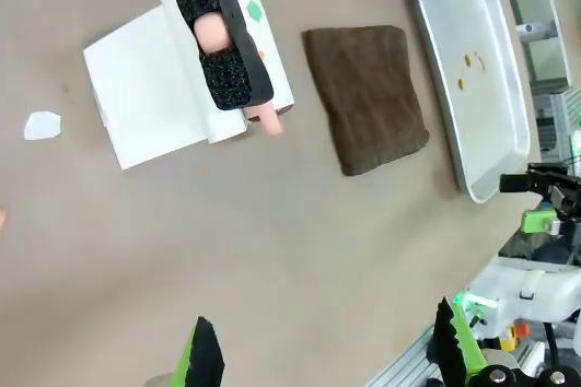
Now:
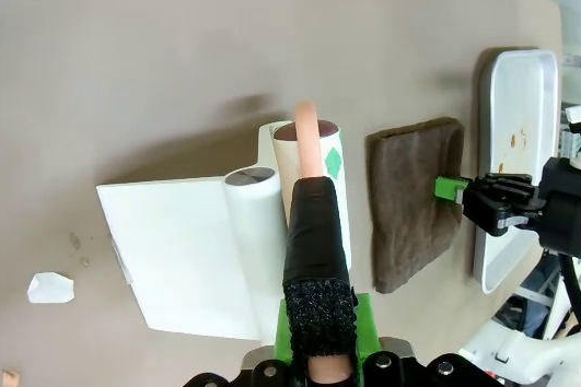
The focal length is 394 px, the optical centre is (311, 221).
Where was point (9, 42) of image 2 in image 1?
out of view
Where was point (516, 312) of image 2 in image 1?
hidden
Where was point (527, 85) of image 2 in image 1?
[470, 13]
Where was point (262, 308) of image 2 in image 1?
[195, 82]
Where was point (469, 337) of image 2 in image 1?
[479, 263]
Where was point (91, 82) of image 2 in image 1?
out of view
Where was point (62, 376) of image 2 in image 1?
[44, 214]
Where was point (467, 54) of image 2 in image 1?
out of view
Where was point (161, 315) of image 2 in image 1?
[130, 149]
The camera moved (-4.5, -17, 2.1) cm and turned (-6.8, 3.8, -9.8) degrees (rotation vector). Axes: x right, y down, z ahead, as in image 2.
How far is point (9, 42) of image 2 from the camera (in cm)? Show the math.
Match in image 1: out of view, so can't triangulate
Estimated depth ≈ 14.4 cm
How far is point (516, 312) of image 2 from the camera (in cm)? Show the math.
Match in image 1: hidden, so can't triangulate
Estimated depth ≈ 225.8 cm
